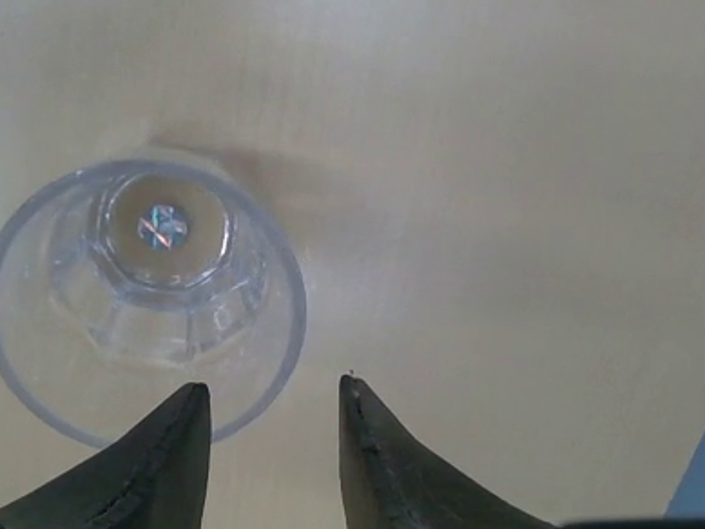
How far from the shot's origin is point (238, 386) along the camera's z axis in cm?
22.9

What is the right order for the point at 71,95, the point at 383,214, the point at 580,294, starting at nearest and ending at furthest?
1. the point at 71,95
2. the point at 383,214
3. the point at 580,294

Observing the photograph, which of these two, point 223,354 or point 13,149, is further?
point 223,354

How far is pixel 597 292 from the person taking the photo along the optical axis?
9.54 inches

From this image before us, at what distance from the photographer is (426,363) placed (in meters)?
0.24

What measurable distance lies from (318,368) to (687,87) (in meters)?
0.14

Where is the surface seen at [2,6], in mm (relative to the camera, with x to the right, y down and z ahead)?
(-90, -66, 180)

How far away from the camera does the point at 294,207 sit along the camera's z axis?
0.697 feet

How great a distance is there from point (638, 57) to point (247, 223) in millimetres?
123

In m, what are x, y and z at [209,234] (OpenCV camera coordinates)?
(-0.042, -0.009, 0.211)

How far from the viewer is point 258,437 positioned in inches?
9.36

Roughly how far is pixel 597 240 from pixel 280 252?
0.10 meters

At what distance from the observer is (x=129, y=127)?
7.71 inches

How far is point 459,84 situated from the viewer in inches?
8.22

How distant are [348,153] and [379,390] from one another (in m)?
0.08

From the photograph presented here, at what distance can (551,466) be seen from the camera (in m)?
0.27

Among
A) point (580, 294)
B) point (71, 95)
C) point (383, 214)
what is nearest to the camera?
point (71, 95)

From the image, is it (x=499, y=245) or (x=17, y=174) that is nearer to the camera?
(x=17, y=174)

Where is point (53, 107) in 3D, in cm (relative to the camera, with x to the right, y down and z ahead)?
(-8.1, -4.3, 19.0)

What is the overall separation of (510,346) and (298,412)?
0.07 metres

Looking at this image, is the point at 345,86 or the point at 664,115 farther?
the point at 664,115

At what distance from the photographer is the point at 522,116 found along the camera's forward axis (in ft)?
0.71
